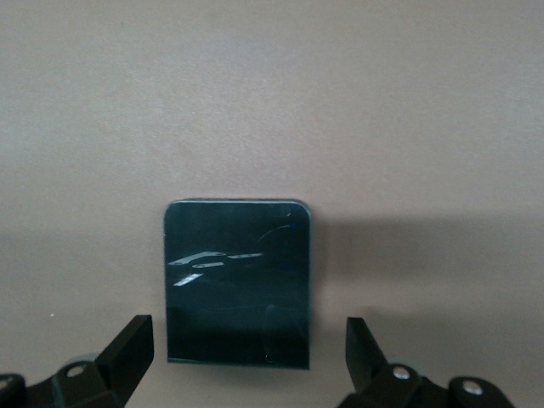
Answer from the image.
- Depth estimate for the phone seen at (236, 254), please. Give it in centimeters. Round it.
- Maybe 16 cm.
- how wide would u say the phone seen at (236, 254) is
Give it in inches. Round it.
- I'd estimate 3 in.
